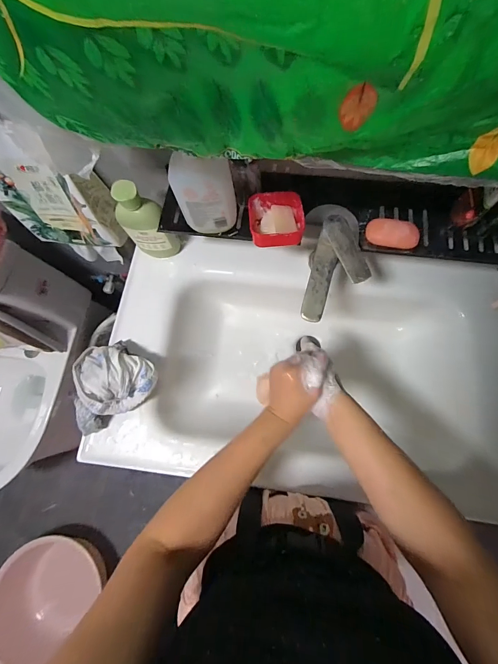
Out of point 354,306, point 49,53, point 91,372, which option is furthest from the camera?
point 354,306

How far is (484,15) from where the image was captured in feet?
0.440

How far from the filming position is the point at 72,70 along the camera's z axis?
17.8 centimetres

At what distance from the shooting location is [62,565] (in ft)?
4.351

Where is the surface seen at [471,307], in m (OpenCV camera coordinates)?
(0.442, -0.052, 0.620)

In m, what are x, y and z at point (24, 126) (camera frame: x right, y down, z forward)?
(-0.213, -0.197, 0.292)

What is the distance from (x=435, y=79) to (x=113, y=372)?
560 mm

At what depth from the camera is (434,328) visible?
67.1 cm

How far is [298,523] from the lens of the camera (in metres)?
0.470

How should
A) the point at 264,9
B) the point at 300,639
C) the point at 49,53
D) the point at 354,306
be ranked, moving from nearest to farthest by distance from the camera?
the point at 264,9 → the point at 49,53 → the point at 300,639 → the point at 354,306

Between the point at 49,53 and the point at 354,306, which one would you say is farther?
the point at 354,306

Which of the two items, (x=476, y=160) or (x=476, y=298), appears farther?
(x=476, y=298)

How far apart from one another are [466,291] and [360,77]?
0.583 meters

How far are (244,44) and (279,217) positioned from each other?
355mm

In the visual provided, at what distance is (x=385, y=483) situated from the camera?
39.0 cm

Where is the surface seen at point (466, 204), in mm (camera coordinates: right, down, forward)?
(353, -208, 486)

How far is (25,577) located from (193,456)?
1111mm

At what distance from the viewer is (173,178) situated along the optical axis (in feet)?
1.426

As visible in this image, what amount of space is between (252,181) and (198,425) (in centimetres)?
51.6

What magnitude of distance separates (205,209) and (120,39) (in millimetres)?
326

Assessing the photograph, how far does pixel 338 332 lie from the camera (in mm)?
766

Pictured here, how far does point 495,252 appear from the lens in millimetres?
497

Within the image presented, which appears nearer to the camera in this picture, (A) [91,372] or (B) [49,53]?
(B) [49,53]
